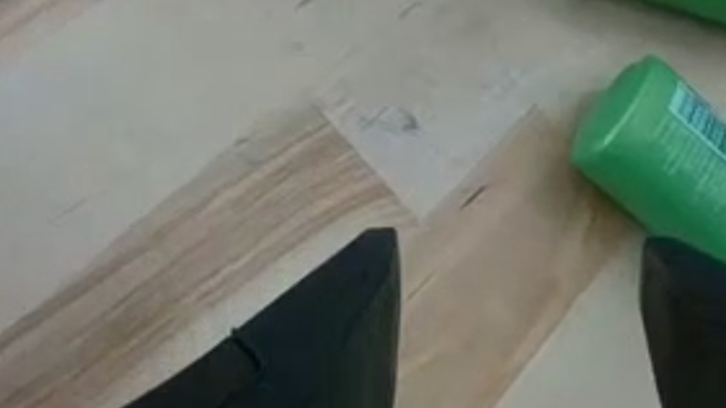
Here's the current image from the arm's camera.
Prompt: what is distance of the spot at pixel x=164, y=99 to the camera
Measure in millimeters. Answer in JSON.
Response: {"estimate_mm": 190}

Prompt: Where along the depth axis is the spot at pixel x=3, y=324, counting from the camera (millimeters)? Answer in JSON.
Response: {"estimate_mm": 172}

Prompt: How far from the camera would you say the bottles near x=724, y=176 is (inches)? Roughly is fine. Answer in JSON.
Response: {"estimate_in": 8}

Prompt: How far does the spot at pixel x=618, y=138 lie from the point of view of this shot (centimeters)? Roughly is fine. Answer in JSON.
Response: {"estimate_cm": 20}

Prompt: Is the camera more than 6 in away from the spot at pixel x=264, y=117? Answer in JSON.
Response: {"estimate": true}

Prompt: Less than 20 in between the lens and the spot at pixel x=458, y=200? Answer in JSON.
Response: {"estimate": true}

